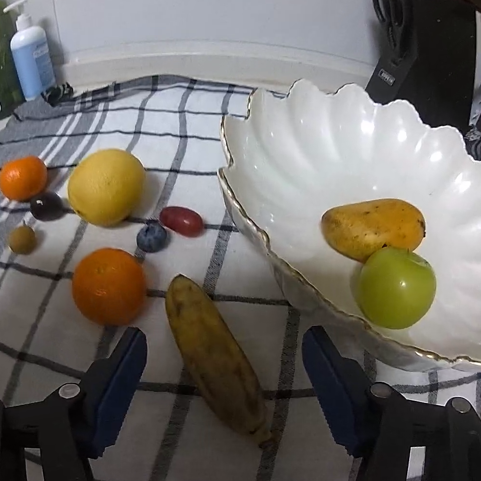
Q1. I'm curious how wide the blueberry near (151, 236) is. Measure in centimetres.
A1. 2.2 centimetres.

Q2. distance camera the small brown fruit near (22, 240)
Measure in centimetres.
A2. 18.9 centimetres.

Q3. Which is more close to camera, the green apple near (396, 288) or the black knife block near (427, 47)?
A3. The green apple.

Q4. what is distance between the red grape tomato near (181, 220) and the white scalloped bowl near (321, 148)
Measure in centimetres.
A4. 15.9 centimetres.

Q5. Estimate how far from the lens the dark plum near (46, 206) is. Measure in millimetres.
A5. 207 millimetres.

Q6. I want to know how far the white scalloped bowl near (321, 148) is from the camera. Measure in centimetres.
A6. 26.6 centimetres.

